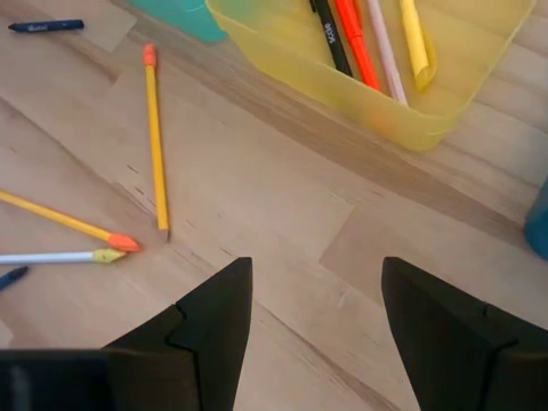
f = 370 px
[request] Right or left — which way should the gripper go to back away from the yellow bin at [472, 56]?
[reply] left
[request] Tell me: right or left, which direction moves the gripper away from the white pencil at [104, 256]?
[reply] right
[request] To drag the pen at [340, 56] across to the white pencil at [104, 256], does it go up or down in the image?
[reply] down
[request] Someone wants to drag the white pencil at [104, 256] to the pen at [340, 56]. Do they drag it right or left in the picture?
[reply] right
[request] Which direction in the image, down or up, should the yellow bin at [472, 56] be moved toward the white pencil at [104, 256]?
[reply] down
